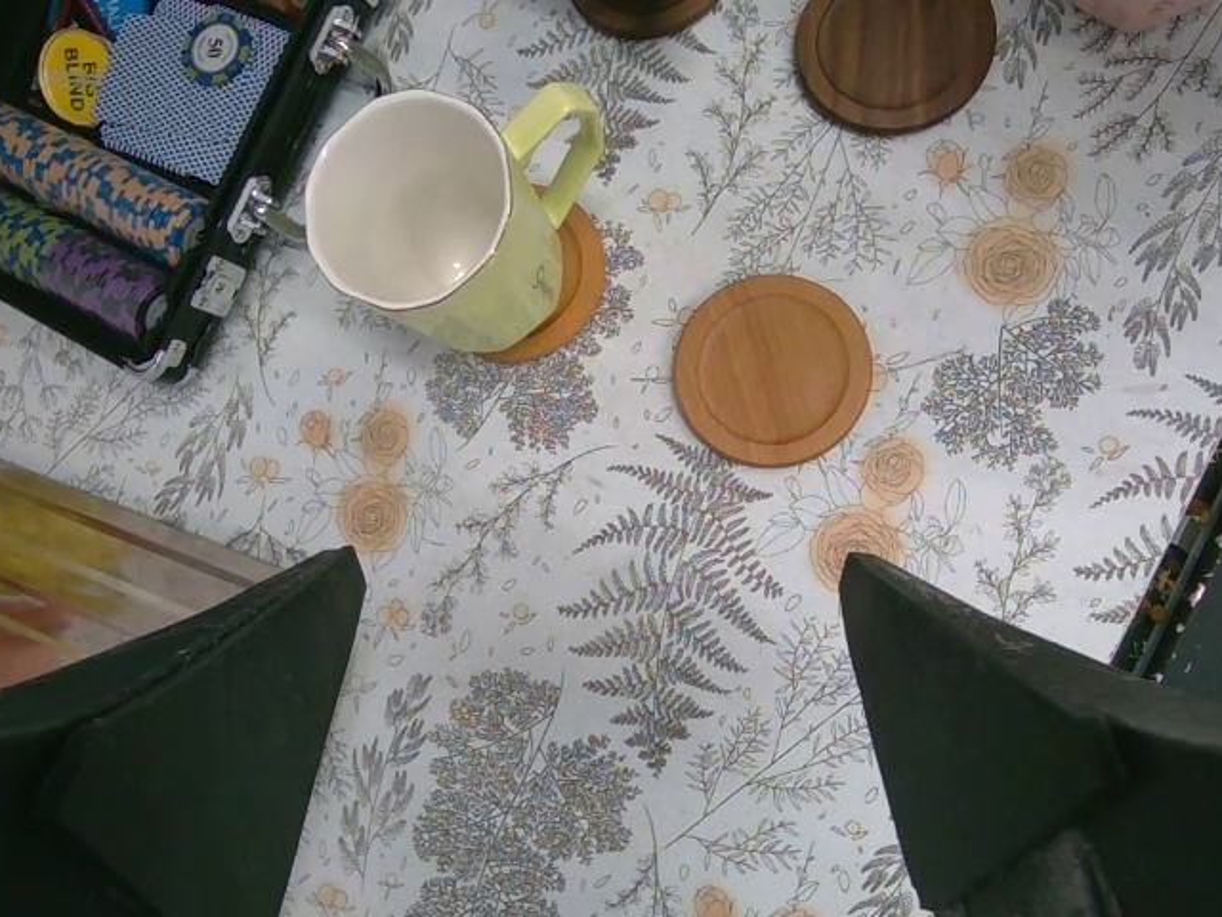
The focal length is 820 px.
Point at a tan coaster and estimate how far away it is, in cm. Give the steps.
Location: (770, 362)
Edges: (674, 371), (871, 371)
Size in pixels = 871 − 674 = 197 px
Physical size ≈ 8.9 cm
Depth = focal length × physical size ÷ size in pixels = 820 × 8.9 ÷ 197 = 37.0 cm
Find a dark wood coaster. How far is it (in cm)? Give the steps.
Location: (894, 56)
Edges: (799, 66), (990, 66)
Size in pixels = 990 − 799 = 191 px
Physical size ≈ 8.6 cm
Depth = focal length × physical size ÷ size in pixels = 820 × 8.6 ÷ 191 = 36.9 cm
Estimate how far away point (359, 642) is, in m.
0.42
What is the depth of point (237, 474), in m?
0.44
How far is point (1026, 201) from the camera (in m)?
0.37
